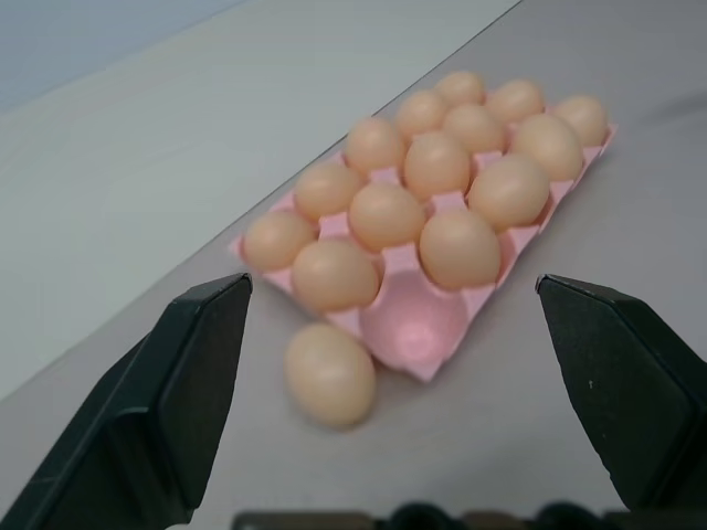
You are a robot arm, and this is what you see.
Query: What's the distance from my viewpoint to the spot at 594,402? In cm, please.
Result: 8.2 centimetres or so.
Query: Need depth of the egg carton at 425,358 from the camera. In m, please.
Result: Its depth is about 0.202 metres.
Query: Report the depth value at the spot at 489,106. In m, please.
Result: The depth is 0.298 metres.
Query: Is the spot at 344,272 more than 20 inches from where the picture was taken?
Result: no
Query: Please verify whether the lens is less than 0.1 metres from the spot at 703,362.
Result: yes
